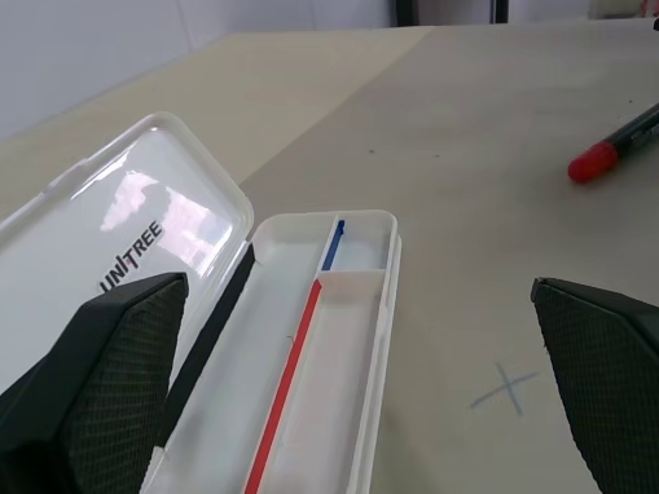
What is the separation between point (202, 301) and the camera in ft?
0.796

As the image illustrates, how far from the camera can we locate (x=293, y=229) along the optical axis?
12.07 inches

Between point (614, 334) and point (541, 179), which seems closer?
point (614, 334)

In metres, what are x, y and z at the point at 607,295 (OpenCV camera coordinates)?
(0.046, 0.008, 0.085)

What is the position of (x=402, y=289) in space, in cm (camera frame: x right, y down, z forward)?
(3.6, 2.1, 25.6)

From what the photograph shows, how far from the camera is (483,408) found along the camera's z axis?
196 mm

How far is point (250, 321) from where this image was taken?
25.4 cm

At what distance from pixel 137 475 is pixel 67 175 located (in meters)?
0.157

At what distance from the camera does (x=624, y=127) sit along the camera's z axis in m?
0.353

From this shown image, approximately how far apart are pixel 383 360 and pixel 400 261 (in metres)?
0.078

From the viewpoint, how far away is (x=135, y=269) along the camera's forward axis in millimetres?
217

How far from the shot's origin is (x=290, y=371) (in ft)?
0.730

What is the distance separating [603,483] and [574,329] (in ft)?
0.080

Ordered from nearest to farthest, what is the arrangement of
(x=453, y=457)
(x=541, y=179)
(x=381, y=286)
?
(x=453, y=457) < (x=381, y=286) < (x=541, y=179)

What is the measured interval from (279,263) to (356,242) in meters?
0.046

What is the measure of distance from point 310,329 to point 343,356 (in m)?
0.023

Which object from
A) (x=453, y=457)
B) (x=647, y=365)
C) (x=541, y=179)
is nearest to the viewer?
(x=647, y=365)

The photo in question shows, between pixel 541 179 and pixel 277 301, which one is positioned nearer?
pixel 277 301

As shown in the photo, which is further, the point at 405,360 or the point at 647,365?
the point at 405,360

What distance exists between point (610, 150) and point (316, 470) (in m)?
0.282

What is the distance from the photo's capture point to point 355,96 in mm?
578

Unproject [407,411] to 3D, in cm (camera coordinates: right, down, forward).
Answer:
(3.0, 6.5, 19.9)

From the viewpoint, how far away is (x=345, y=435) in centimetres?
19.8
